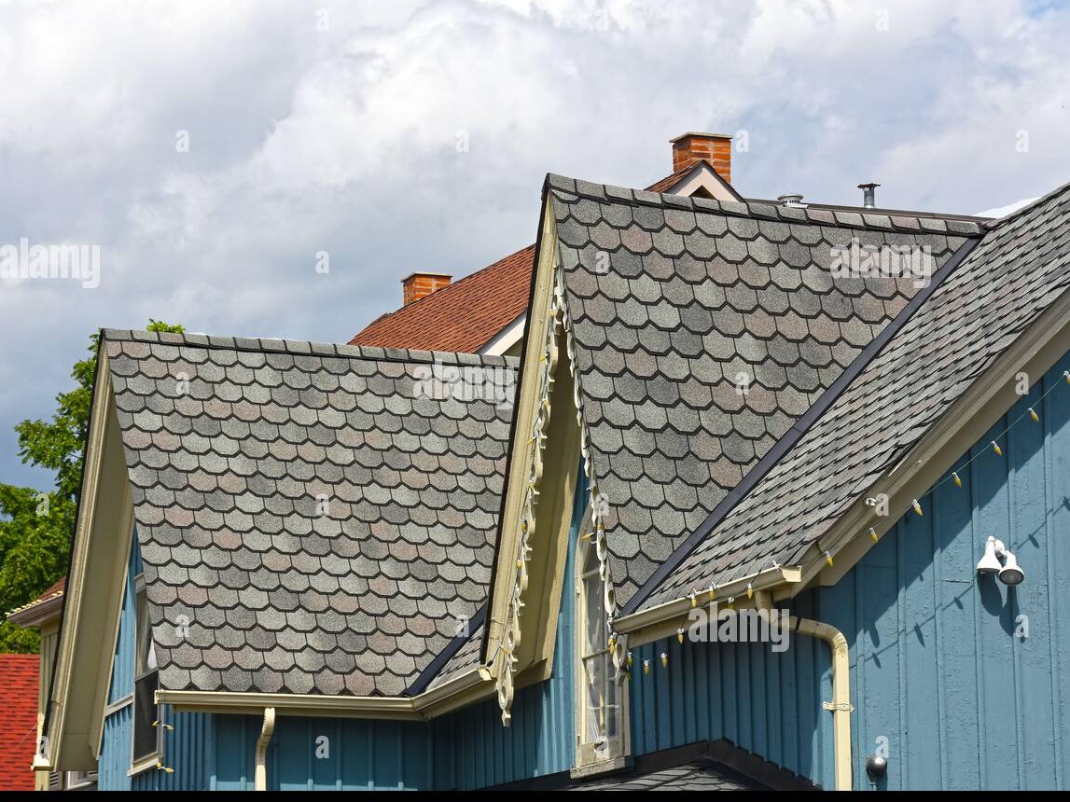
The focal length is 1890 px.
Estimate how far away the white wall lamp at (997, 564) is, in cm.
976.6
